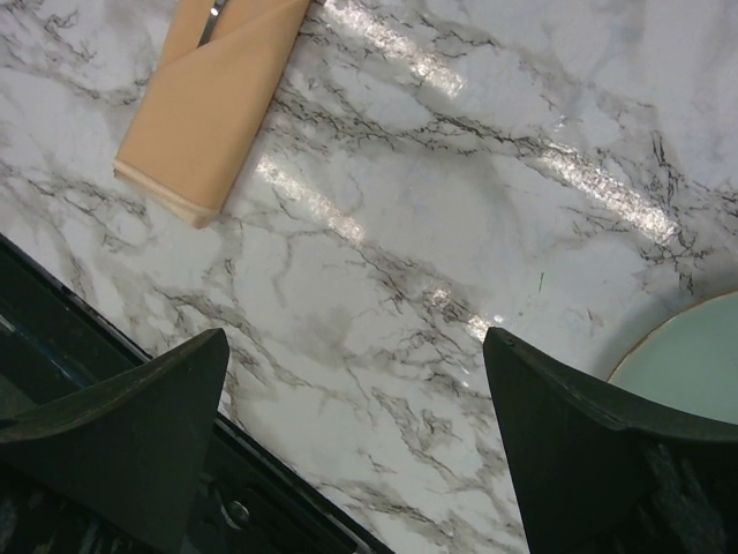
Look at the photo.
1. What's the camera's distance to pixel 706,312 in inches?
9.9 in
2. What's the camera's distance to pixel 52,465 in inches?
2.7 in
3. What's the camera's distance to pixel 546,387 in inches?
3.8 in
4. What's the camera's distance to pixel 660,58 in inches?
9.7 in
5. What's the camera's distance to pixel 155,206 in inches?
14.3 in
